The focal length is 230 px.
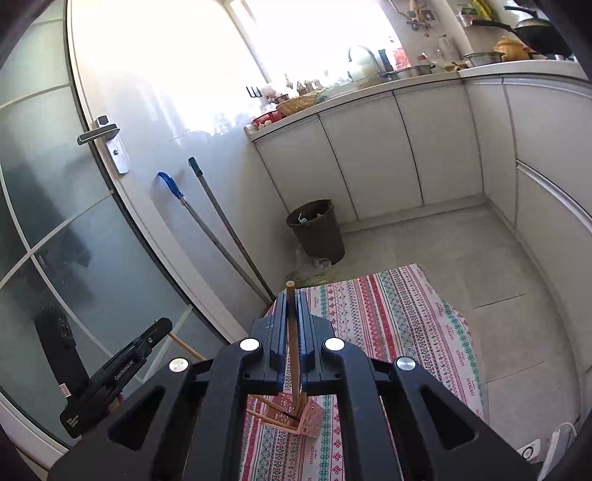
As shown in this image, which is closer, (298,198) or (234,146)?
(234,146)

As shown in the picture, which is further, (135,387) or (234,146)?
(234,146)

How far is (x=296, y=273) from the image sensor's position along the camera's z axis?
1.21 m

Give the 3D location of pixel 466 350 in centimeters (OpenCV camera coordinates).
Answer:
(35.0, 21.4, 32.2)

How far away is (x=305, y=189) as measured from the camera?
4.208ft

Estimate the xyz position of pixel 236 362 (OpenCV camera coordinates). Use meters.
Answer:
(-0.019, 0.041, 0.069)

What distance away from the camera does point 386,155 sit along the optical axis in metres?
1.03

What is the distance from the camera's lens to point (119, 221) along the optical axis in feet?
1.37

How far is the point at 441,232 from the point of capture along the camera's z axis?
100.7cm

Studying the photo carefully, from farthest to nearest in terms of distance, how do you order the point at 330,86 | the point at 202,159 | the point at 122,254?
the point at 330,86 → the point at 202,159 → the point at 122,254

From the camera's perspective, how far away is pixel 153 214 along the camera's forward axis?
0.50 metres

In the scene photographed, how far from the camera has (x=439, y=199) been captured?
1.06m

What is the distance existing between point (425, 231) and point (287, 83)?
1.42 metres

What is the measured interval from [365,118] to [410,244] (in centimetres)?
67.0

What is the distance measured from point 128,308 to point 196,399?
1.577 feet

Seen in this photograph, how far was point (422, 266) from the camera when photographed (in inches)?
35.66

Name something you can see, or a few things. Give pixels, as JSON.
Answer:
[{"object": "frosted glass door", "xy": [74, 185]}]

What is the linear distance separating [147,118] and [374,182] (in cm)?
110.1
